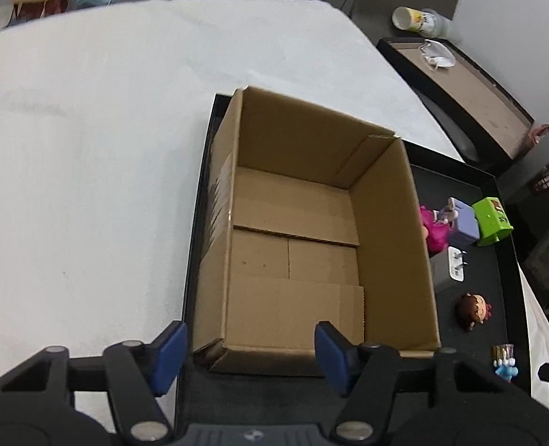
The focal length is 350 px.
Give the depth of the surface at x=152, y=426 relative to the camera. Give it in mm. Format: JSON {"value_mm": 57}
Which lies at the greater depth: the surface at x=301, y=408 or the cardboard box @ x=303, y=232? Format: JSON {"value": "cardboard box @ x=303, y=232"}
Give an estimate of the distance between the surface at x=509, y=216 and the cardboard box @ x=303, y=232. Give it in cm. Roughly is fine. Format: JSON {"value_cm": 77}
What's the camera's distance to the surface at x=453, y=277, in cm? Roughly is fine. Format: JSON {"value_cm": 33}
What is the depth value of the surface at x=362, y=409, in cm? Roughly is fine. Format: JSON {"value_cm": 7}
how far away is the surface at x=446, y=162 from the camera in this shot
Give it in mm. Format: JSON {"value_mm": 443}
